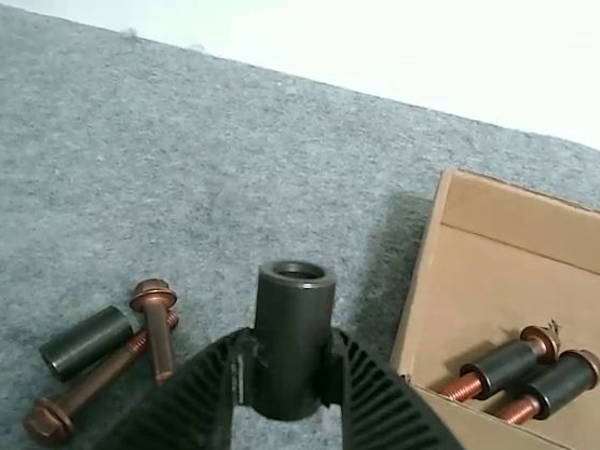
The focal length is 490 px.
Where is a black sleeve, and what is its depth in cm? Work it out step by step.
Position in the image: (292, 330)
Edge pixels: (284, 419), (298, 261)
Span in the image = √((298 - 284)² + (419 - 261)²) = 159 px
True span ≈ 4.1 cm
Distance from the camera = focal length · true span / span in the image = 490 · 4.1 / 159 = 12.6 cm
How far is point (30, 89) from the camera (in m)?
0.354
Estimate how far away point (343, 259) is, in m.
0.281
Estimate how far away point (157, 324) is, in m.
0.214
